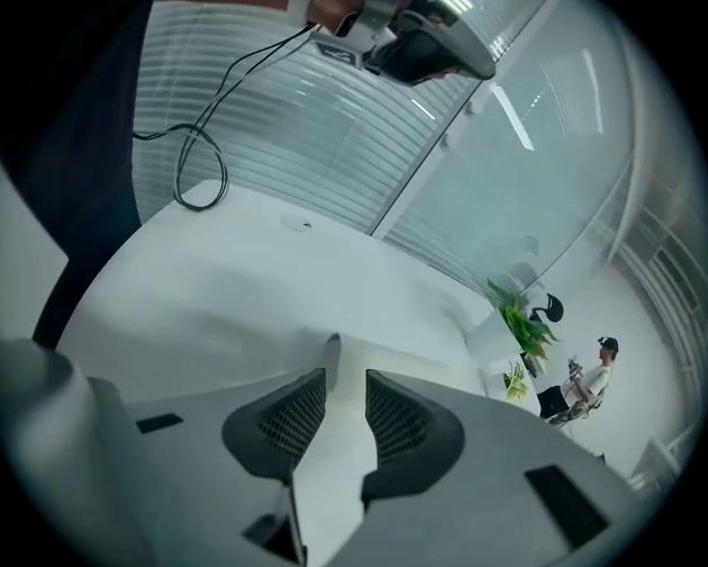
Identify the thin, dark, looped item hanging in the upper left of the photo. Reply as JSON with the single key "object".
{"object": "cable"}
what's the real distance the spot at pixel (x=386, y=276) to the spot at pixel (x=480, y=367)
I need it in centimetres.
Approx. 28 centimeters.
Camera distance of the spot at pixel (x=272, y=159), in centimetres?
Approx. 27 centimeters.
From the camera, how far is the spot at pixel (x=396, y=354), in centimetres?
Approx. 22 centimeters.
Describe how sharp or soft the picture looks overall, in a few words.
Somewhat soft and hazy
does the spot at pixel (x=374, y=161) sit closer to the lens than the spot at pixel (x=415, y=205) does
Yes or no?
Yes.
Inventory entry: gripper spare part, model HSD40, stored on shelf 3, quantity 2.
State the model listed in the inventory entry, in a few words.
HSD40
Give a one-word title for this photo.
Gripper
